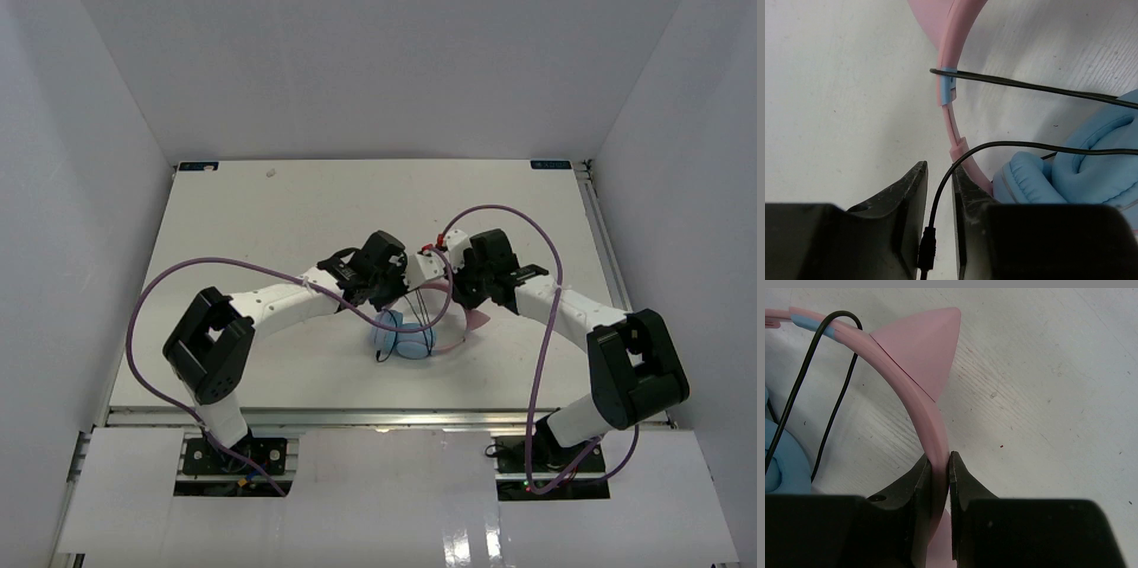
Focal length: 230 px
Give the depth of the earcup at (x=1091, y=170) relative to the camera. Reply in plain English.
The camera's distance to the earcup at (x=1091, y=170) comes out to 147mm.

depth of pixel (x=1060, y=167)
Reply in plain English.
The depth of pixel (x=1060, y=167) is 167mm.

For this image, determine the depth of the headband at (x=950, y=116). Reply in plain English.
Seen from the camera, the headband at (x=950, y=116) lies at a depth of 149mm.

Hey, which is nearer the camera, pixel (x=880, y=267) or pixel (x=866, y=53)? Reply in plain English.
Measured from the camera, the closer of pixel (x=880, y=267) and pixel (x=866, y=53) is pixel (x=880, y=267).

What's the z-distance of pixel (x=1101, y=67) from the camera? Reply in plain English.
In camera coordinates, pixel (x=1101, y=67) has a depth of 172mm.

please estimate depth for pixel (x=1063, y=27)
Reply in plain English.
Along the camera's viewing axis, pixel (x=1063, y=27) is 174mm out.

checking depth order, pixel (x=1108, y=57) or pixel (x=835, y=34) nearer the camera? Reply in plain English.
In the comparison between pixel (x=1108, y=57) and pixel (x=835, y=34), the closer to the camera is pixel (x=1108, y=57).

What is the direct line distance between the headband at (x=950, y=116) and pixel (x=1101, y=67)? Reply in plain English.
The straight-line distance between the headband at (x=950, y=116) and pixel (x=1101, y=67) is 124mm.

